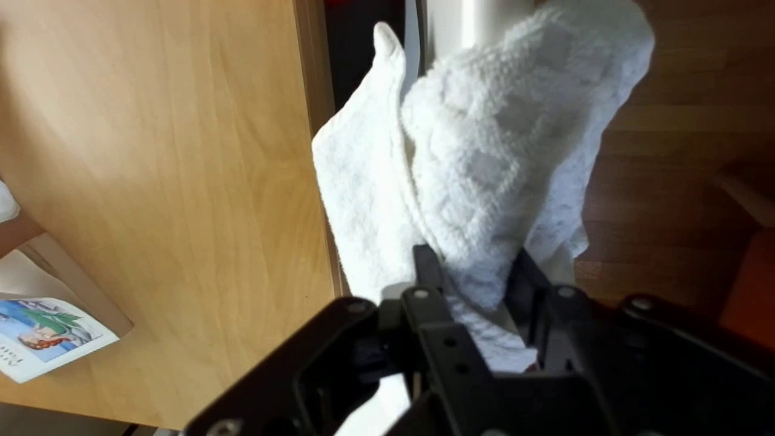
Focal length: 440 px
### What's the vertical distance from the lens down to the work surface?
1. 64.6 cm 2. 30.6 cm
2

